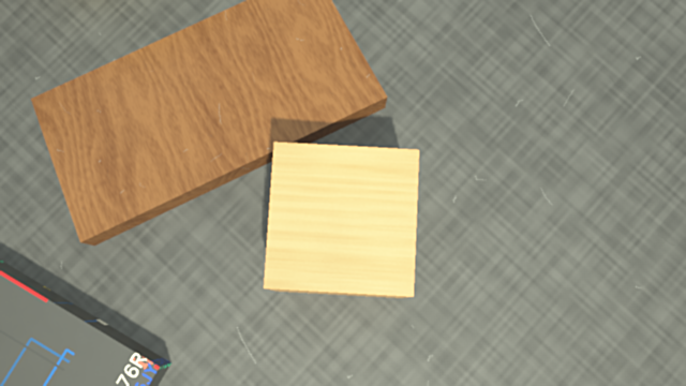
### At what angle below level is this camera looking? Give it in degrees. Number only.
81

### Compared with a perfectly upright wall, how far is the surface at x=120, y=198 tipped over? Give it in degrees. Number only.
77

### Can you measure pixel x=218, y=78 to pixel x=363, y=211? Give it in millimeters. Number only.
99

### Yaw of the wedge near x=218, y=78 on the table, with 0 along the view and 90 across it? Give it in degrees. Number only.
64

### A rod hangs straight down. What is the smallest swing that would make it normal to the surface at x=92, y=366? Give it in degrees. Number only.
0

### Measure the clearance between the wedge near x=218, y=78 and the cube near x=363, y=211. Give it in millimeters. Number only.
6

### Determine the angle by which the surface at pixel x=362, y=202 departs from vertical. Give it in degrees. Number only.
90

